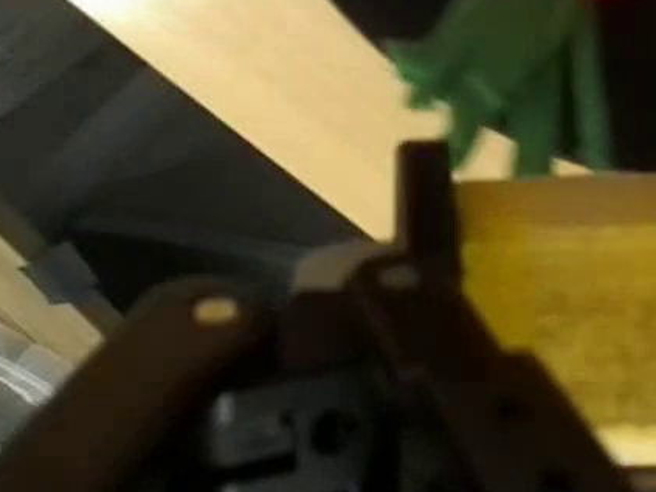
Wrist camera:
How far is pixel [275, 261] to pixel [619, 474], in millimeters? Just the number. 1207
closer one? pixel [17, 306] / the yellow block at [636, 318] yellow block at [636, 318]
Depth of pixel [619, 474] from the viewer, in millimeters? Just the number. 86
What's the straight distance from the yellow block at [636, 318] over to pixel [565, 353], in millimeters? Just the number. 10
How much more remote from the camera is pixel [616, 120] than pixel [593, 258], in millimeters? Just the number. 103
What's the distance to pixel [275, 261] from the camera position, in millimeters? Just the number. 1290
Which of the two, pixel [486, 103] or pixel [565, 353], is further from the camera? pixel [486, 103]
